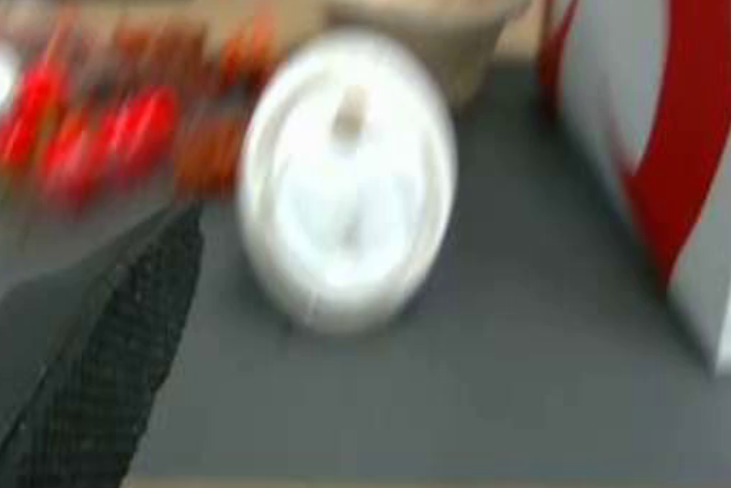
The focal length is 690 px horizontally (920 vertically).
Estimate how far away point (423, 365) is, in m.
0.288
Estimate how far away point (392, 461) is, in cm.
24.8
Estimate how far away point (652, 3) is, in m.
0.326
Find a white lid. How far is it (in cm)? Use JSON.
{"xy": [347, 161], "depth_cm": 29.2}
